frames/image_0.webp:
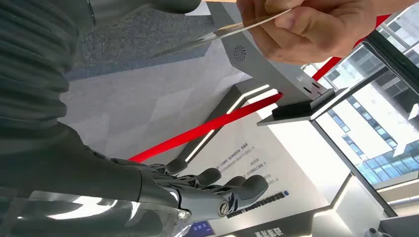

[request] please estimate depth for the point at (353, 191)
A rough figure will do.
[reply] 3.7 metres
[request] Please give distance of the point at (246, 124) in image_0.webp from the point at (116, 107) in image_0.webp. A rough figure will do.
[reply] 2.3 metres
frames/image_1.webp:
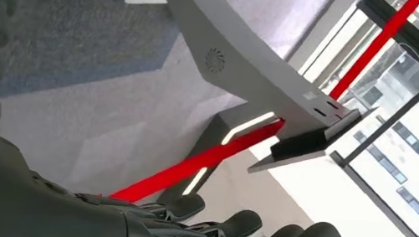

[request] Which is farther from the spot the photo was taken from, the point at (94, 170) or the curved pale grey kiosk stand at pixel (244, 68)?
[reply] The point at (94, 170)
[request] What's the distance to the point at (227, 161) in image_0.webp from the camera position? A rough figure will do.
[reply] 4.4 metres
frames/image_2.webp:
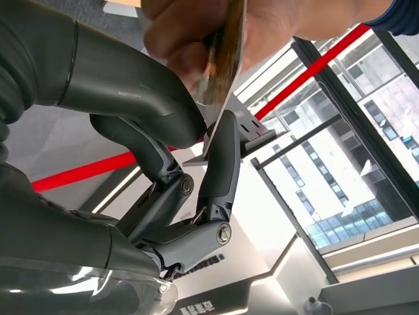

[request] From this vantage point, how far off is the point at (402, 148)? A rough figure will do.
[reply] 3.8 metres
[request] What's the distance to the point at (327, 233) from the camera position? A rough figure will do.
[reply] 4.8 metres
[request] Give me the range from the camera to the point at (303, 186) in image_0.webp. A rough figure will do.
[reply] 3.4 metres
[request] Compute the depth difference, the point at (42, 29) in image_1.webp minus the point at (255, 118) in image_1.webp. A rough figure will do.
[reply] -2.5 metres
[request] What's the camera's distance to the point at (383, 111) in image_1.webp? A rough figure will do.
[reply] 4.2 metres
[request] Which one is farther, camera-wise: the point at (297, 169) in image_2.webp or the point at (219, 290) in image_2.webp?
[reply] The point at (297, 169) in image_2.webp
